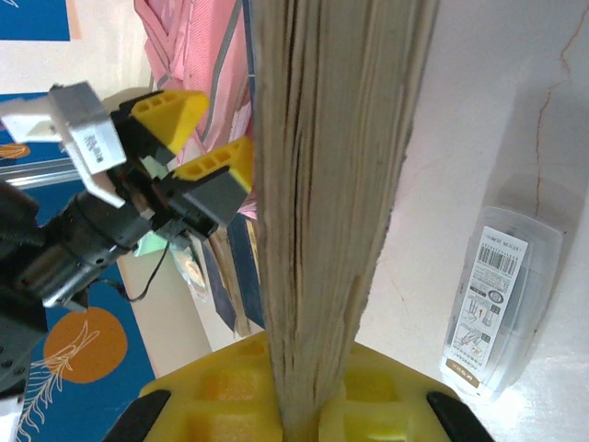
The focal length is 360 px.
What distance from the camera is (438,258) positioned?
10.06 inches

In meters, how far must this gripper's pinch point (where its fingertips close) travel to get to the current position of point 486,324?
0.171

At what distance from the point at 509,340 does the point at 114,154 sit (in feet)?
0.884

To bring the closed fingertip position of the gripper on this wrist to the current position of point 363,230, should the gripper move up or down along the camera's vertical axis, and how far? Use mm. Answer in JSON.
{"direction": "up", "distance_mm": 32}

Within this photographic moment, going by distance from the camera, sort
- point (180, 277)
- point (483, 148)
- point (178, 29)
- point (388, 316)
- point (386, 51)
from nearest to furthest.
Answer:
point (386, 51), point (483, 148), point (388, 316), point (178, 29), point (180, 277)

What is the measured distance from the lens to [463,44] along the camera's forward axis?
0.204 m

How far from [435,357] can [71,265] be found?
11.30 inches

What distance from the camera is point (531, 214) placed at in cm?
19.6

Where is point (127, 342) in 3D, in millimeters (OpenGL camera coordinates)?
(-381, -279, -828)

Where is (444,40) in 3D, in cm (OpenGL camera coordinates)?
(8.9, 10.6, -21.2)

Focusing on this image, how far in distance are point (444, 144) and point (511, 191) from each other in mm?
50

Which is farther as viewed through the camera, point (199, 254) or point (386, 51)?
point (199, 254)

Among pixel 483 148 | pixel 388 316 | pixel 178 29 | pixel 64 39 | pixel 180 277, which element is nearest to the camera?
pixel 483 148

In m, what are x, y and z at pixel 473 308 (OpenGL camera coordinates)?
(0.111, -0.053, -0.221)

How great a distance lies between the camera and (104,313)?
829mm

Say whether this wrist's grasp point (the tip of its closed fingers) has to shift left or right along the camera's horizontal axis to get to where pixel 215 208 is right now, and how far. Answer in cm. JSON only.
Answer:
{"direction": "left", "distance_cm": 5.8}

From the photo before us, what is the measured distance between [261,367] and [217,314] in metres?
0.703

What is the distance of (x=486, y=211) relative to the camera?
0.657 ft

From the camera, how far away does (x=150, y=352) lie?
33.04 inches

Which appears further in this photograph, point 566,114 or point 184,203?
point 184,203

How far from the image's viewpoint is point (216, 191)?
25.8 centimetres

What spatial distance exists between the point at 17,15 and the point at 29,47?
0.061 m

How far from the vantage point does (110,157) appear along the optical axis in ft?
0.760

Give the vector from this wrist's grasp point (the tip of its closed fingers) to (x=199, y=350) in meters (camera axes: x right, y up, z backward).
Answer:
(-0.231, -0.284, -0.791)

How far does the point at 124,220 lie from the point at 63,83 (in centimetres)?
55.6

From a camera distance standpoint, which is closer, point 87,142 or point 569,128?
point 569,128

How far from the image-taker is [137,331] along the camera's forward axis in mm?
843
